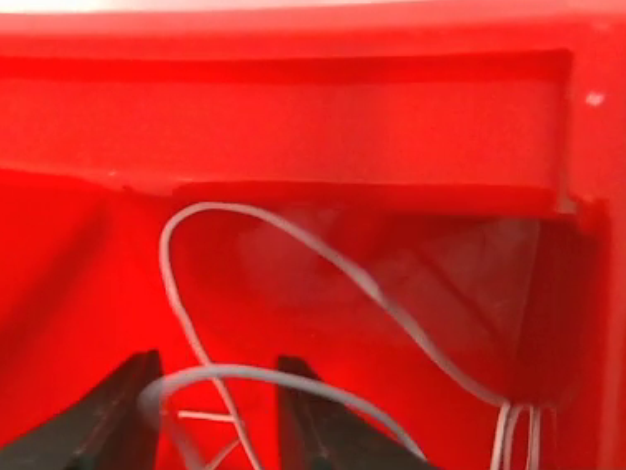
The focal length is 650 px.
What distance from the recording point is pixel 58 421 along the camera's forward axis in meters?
0.095

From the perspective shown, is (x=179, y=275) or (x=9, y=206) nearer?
(x=9, y=206)

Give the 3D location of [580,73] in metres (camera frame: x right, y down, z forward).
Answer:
(0.031, -0.019, 0.081)

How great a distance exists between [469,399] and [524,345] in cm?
2.7

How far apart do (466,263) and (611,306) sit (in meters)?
0.071

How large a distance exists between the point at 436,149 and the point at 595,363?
0.103 ft

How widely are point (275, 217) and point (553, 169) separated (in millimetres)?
79

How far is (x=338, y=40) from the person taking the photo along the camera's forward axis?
8.9 centimetres

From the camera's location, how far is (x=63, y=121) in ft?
0.320

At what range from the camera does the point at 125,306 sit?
15.5 centimetres

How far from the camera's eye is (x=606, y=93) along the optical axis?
8.0 centimetres

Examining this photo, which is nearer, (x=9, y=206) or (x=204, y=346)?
(x=9, y=206)

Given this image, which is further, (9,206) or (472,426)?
(472,426)

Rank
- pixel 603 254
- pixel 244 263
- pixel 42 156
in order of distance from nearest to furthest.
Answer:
1. pixel 603 254
2. pixel 42 156
3. pixel 244 263

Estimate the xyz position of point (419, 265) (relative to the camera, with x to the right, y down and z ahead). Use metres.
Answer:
(0.024, 0.007, 0.149)

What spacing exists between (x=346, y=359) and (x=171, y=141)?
0.094 meters

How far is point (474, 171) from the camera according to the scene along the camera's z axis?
0.271 ft

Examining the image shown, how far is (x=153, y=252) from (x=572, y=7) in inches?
4.16

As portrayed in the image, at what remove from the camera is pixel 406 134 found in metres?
0.086

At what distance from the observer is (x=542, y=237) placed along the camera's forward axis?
0.432 feet

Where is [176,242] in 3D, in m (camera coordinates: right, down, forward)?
(-0.034, 0.002, 0.157)

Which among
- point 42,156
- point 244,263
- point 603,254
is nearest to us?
point 603,254

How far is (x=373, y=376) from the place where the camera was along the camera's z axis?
0.170m
